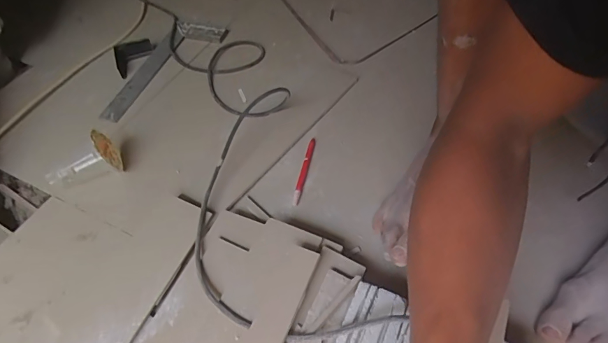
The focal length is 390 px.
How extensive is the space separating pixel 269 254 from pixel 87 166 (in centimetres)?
33.5

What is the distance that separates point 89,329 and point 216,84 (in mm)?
447

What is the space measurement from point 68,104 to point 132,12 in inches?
11.50

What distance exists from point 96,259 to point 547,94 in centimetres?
55.4

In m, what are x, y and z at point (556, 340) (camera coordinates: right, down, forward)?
(0.283, 0.189, 0.439)

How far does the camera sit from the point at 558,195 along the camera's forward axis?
0.52 m

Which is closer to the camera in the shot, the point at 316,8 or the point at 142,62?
the point at 142,62

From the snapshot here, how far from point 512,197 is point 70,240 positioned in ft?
1.82

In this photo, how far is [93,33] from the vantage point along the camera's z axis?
3.001 feet

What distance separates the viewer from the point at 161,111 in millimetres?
728

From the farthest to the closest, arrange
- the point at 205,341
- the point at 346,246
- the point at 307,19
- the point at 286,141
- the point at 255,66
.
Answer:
1. the point at 307,19
2. the point at 255,66
3. the point at 286,141
4. the point at 346,246
5. the point at 205,341

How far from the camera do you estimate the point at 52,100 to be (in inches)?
29.01

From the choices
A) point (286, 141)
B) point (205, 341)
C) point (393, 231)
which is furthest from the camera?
point (286, 141)

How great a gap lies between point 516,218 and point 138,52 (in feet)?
2.46

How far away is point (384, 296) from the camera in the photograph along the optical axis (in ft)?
1.38

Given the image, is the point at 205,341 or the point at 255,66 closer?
the point at 205,341

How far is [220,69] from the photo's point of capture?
758mm

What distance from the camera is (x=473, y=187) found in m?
0.29

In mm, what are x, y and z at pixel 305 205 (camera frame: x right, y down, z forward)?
(2, 50, 577)

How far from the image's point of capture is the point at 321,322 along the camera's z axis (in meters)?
0.42

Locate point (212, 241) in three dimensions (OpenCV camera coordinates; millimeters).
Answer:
(-119, 92, 513)

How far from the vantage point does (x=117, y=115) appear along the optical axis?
2.300 ft

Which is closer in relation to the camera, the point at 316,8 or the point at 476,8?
the point at 476,8
